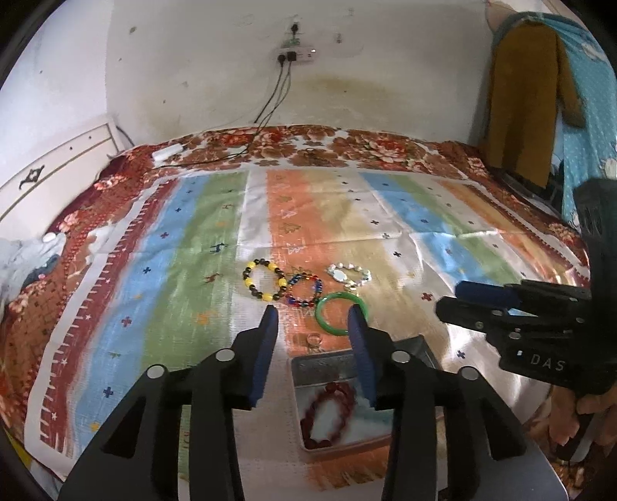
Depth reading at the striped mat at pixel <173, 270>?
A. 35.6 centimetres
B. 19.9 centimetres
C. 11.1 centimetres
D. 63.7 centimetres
A. 35.6 centimetres
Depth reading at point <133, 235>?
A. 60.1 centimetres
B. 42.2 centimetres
B. 42.2 centimetres
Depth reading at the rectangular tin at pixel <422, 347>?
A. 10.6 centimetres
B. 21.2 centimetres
B. 21.2 centimetres
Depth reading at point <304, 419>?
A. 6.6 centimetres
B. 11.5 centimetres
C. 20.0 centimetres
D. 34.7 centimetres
C. 20.0 centimetres
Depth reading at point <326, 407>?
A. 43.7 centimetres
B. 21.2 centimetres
B. 21.2 centimetres
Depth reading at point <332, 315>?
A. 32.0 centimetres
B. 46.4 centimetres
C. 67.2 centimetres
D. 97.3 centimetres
A. 32.0 centimetres
